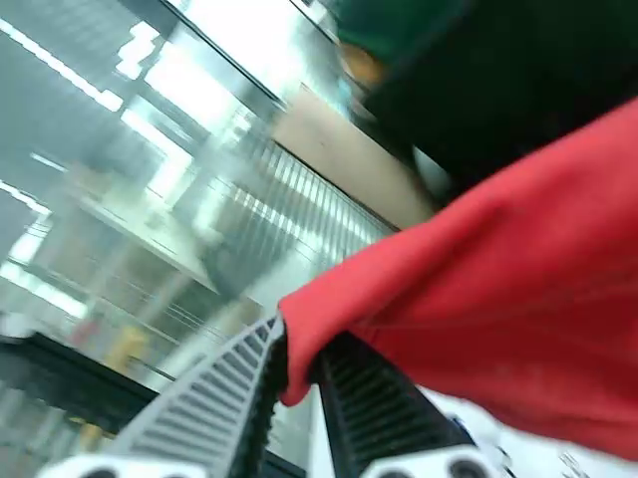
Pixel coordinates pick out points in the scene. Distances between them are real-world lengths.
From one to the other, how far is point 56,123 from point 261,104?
52.4 centimetres

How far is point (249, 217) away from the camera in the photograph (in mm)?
950

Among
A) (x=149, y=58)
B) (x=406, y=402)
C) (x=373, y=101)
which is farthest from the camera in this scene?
(x=149, y=58)

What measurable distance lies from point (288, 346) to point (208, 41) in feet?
4.00

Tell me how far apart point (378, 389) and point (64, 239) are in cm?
69.8

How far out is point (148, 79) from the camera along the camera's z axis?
995mm

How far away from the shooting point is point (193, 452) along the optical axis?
3.14 inches

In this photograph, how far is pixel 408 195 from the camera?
1245 millimetres

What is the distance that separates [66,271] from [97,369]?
0.19m

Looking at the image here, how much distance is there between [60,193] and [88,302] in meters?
0.19

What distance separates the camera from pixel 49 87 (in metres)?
0.81

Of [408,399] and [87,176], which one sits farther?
[87,176]

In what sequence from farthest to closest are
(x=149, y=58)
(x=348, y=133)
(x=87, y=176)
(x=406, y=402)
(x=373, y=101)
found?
(x=348, y=133), (x=149, y=58), (x=87, y=176), (x=373, y=101), (x=406, y=402)

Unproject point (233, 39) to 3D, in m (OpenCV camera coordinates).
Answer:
(-0.237, -0.551, 1.244)

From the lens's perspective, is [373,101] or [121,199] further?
[121,199]

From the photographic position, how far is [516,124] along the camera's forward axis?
702mm

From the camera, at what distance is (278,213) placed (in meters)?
1.00

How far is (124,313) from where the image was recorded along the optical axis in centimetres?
67.5

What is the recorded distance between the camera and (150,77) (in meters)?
1.00

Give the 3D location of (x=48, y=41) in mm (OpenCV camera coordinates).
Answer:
(-521, -380, 863)

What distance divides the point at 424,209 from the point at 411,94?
63.8 cm

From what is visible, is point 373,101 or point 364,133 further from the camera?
point 364,133

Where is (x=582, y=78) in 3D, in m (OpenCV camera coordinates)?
(0.374, -0.229, 0.642)
